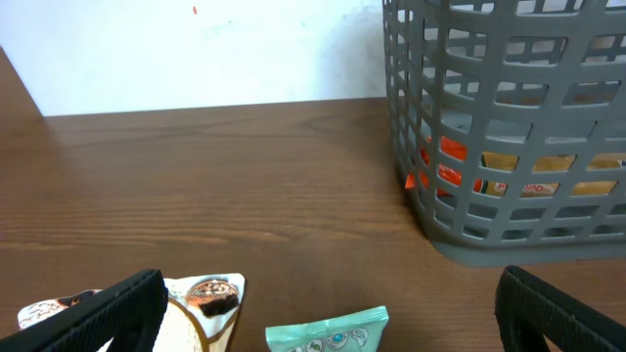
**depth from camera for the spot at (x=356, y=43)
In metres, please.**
0.542 metres

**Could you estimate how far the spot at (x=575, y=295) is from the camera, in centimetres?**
25.1 centimetres

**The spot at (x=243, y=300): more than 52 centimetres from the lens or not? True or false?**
false

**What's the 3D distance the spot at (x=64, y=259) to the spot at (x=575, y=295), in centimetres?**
46.1 centimetres

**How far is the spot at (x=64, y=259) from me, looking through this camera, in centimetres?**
31.1 centimetres

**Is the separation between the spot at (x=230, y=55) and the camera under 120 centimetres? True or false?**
true

